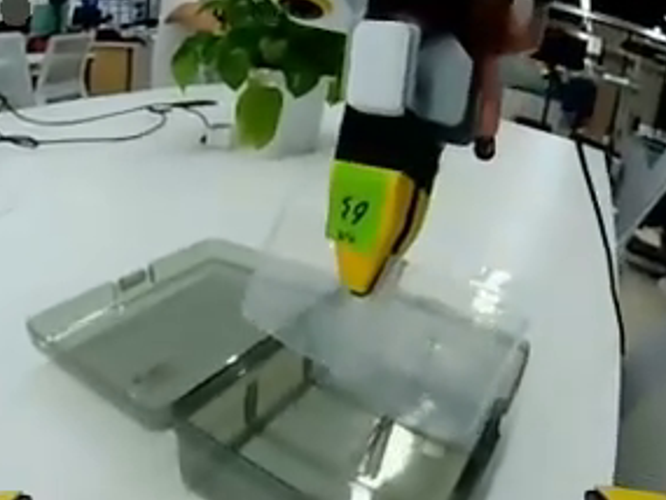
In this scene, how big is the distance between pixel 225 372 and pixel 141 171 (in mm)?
450

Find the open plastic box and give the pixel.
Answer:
(340,496)

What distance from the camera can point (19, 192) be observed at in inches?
18.79

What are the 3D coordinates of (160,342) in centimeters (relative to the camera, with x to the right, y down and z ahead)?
(-9.1, 4.8, 24.6)

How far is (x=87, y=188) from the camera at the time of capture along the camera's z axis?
513mm

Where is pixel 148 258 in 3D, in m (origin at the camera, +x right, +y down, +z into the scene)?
(-0.150, 0.005, 0.383)

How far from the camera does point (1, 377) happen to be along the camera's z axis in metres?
0.227

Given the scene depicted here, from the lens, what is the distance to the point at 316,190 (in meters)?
0.602

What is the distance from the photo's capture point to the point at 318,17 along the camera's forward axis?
0.721 feet

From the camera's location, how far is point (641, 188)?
1.329m

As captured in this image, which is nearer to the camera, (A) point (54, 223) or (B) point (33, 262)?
(B) point (33, 262)

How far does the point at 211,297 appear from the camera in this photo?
0.298 meters

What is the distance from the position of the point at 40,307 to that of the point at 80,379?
0.390ft

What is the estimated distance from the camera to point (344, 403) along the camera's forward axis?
0.861 ft

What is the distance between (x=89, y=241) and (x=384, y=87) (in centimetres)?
33.3

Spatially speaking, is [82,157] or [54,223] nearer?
[54,223]

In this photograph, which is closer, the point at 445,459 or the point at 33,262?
the point at 445,459

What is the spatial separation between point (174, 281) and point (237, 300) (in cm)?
4.7
